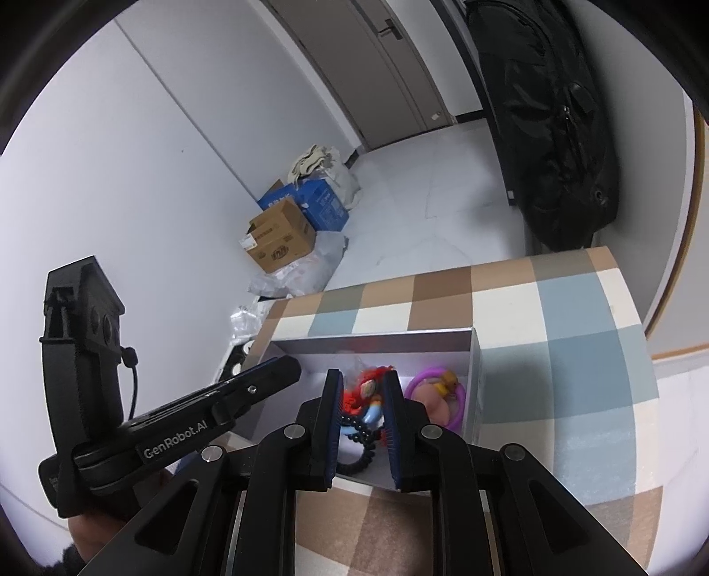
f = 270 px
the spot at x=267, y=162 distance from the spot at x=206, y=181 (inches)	18.1
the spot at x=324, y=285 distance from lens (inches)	44.9
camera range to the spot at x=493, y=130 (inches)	27.4
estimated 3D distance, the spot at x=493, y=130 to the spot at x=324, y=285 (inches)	35.4
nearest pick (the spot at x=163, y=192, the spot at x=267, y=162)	spot at x=163, y=192
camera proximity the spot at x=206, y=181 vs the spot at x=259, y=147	spot at x=206, y=181
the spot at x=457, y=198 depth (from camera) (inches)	44.4
